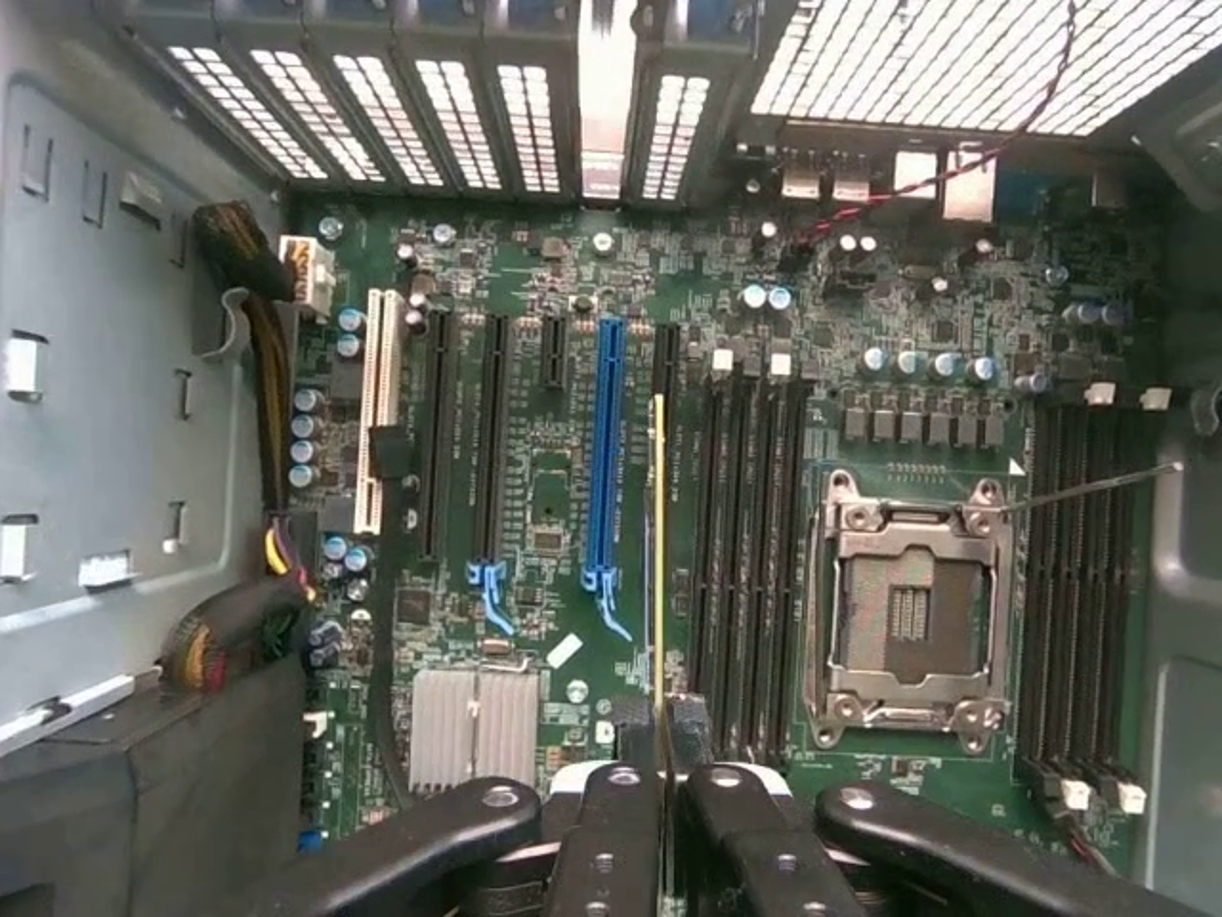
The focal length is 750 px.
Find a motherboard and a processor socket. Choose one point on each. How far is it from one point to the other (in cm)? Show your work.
Motherboard: at (854, 400), depth ≈ 27.9 cm
Processor socket: at (909, 621), depth ≈ 27.8 cm
Gap across the image ≈ 8.5 cm
Depth gap = 27.9 - 27.8 = 0.1 cm
Distance = √(gap across the image² + depth gap²) = √(8.5² + 0.1²) = 8.5 cm
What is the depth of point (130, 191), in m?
0.187
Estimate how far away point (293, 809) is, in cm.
24.5
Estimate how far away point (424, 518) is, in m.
0.267
